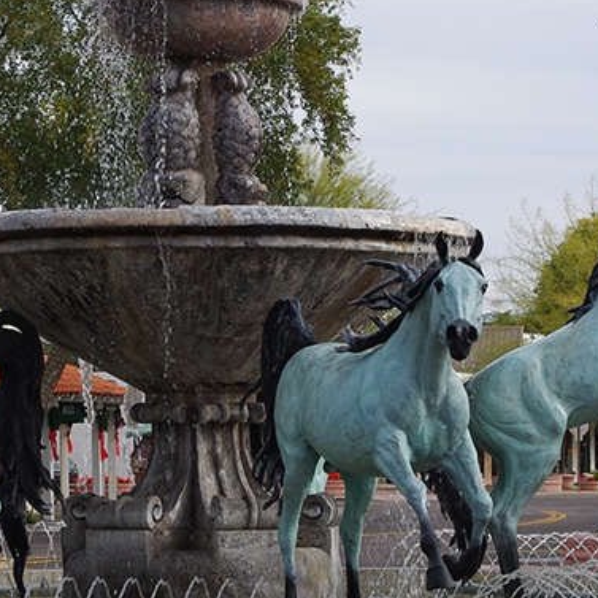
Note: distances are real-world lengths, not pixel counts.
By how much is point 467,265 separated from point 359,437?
3.60ft

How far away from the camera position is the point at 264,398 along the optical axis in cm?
1157

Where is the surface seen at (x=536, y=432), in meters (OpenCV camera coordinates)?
(1.40, 0.78, 11.79)

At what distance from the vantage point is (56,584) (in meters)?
16.8

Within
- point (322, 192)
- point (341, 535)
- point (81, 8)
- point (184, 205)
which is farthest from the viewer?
point (322, 192)

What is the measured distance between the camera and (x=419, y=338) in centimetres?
1016

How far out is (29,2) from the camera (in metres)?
42.8

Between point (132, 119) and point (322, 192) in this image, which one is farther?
point (322, 192)

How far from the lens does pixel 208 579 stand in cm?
1240

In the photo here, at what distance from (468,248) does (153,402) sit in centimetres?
255

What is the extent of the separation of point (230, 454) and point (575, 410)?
2.35 metres

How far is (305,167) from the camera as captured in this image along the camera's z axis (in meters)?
53.4

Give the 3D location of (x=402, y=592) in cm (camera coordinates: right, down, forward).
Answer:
(79, 224, 1531)

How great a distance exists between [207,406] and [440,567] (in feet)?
10.7

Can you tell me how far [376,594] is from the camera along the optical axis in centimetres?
1551

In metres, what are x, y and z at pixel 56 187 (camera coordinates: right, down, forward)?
(-5.21, -2.38, 42.76)

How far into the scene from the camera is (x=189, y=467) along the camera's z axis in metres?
12.8

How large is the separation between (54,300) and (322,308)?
1.66 metres

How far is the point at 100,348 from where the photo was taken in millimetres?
12632

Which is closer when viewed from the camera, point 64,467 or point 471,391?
point 471,391

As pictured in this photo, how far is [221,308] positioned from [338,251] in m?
0.81

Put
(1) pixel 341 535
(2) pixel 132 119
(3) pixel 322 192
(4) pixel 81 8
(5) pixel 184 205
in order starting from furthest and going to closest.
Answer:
(3) pixel 322 192, (4) pixel 81 8, (2) pixel 132 119, (5) pixel 184 205, (1) pixel 341 535

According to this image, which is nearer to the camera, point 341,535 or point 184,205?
point 341,535
